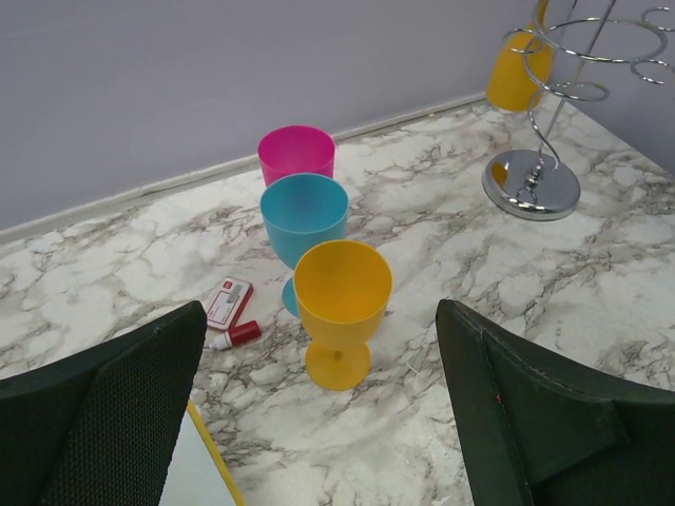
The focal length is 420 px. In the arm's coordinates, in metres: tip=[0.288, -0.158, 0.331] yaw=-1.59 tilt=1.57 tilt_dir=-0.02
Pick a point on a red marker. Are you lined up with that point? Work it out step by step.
Red marker: pixel (239, 334)
Going straight down, the gripper lands at: (331, 489)
Offset right in the image ≈ -0.105 m
Offset up in the image ≈ 0.155 m
Image right, in the arm's axes = (cos(yaw), sin(yaw)) = (cos(-1.59), sin(-1.59)) = (-0.019, -1.000)
Image up, in the arm's axes = (-sin(yaw), cos(yaw)) = (1.000, -0.019)
Move = offset right × image right + offset up × image up = -0.105 × (-0.019, -1.000) + 0.155 × (1.000, -0.019) = (0.157, 0.102) m
Goal = tip + move = (0.288, -0.158) + (0.157, 0.102) = (0.445, -0.056) m
Distance to move = √(0.157² + 0.102²) = 0.187 m
Lined up (within 0.02 m)? 0.187 ≥ 0.02, so no
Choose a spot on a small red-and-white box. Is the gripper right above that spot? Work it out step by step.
Small red-and-white box: pixel (226, 306)
Going straight down, the gripper lands at: (331, 489)
Offset right in the image ≈ -0.128 m
Offset up in the image ≈ 0.195 m
Image right, in the arm's axes = (cos(yaw), sin(yaw)) = (cos(-1.59), sin(-1.59)) = (-0.019, -1.000)
Image up, in the arm's axes = (-sin(yaw), cos(yaw)) = (1.000, -0.019)
Move = offset right × image right + offset up × image up = -0.128 × (-0.019, -1.000) + 0.195 × (1.000, -0.019) = (0.197, 0.124) m
Goal = tip + move = (0.288, -0.158) + (0.197, 0.124) = (0.485, -0.034) m
Distance to move = √(0.197² + 0.124²) = 0.233 m
Lined up (within 0.02 m)? 0.233 ≥ 0.02, so no
